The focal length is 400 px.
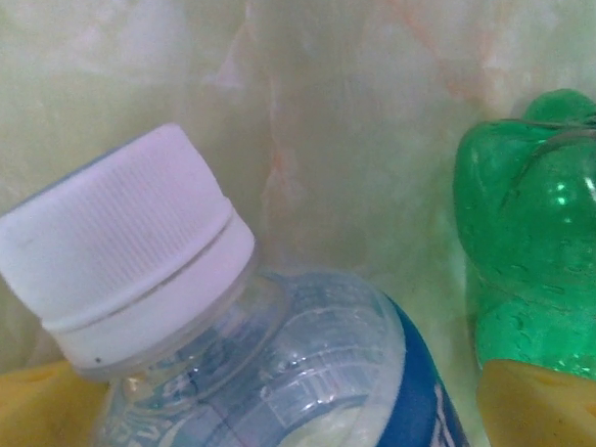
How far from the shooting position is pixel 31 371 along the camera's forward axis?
3.08 inches

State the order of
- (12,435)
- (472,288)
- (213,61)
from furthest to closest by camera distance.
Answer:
1. (472,288)
2. (213,61)
3. (12,435)

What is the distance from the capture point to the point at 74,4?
7.4 cm

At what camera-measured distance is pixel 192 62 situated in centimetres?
8.5

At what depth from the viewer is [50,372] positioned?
3.07 inches

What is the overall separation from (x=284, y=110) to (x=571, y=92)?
0.078 meters

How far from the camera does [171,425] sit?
6.5 centimetres

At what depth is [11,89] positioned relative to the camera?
73 mm

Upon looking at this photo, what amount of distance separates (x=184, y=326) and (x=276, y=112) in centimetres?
5.3

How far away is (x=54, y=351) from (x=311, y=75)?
85mm

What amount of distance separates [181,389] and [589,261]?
0.082 metres

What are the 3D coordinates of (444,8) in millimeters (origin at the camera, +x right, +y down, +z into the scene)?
(38, -56, 106)

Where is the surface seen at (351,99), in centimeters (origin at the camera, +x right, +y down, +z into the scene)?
(1.3, -3.1, 10.1)

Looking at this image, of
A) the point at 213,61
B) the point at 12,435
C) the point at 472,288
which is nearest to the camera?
the point at 12,435

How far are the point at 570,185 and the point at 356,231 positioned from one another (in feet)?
0.160

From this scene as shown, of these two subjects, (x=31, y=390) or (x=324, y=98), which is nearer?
(x=31, y=390)

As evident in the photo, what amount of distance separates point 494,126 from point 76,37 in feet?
0.315

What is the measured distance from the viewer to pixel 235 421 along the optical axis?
0.063 m

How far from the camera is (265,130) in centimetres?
9.4

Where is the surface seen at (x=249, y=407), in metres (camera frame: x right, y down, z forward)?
(-0.008, 0.030, 0.064)

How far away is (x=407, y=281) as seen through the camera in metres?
0.119

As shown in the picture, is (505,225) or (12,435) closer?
(12,435)
